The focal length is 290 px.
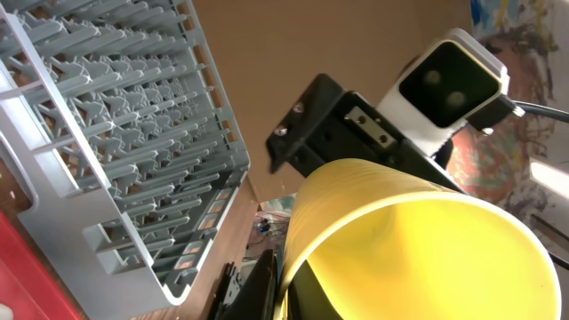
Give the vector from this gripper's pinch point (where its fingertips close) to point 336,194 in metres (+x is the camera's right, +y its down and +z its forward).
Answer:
(0.018, -0.023, -0.002)

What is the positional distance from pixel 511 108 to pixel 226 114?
1.997ft

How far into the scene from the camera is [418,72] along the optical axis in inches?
6.66

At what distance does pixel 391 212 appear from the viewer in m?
0.134

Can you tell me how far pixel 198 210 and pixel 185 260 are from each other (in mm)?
138

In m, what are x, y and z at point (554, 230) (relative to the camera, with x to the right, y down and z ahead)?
(2.765, 0.716, 2.925)

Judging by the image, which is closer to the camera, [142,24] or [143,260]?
[143,260]

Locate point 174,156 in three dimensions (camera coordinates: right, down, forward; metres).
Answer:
(-0.220, -0.010, 0.574)

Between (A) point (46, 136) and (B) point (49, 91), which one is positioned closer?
(B) point (49, 91)

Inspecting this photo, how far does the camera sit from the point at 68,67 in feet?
1.186

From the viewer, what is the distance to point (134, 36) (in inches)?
16.88

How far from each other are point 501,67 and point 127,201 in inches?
17.12

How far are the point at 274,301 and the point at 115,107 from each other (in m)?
0.456

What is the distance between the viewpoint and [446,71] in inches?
6.37

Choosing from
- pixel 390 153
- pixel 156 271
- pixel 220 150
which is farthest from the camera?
pixel 220 150

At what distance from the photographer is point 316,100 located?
169 millimetres

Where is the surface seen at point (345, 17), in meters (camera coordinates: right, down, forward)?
(0.171, -0.405, 0.809)

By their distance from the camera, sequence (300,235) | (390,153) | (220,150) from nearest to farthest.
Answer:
(300,235) < (390,153) < (220,150)

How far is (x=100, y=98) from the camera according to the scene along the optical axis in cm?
41.4

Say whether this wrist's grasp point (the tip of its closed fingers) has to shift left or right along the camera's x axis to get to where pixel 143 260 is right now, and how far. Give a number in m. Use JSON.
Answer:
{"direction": "left", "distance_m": 0.146}

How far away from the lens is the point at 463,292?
0.105m

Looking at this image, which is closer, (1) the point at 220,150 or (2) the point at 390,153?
(2) the point at 390,153

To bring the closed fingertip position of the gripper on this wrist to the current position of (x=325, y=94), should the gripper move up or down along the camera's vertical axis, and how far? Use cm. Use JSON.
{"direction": "up", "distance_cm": 7.3}

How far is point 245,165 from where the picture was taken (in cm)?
72.2

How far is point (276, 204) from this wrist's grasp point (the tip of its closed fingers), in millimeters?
2726

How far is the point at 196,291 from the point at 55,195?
35.1 centimetres

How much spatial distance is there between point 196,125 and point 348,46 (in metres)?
0.541
